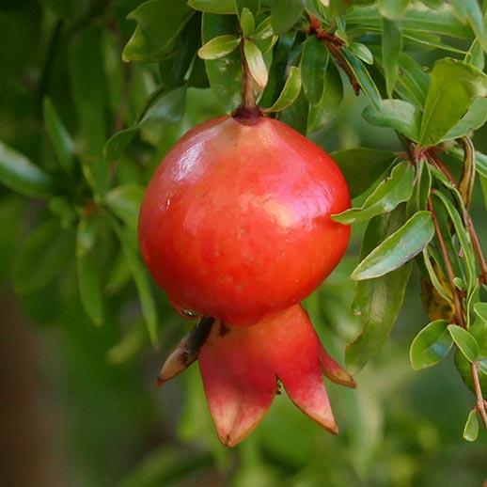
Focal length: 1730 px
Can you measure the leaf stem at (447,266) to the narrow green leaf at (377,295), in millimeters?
22 millimetres
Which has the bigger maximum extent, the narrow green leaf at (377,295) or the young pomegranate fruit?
The young pomegranate fruit
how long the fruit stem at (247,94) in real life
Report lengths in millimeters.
22 millimetres
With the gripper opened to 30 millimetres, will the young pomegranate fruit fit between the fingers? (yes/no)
No
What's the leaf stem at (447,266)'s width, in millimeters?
2 millimetres
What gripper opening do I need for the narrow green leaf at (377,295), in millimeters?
13 millimetres
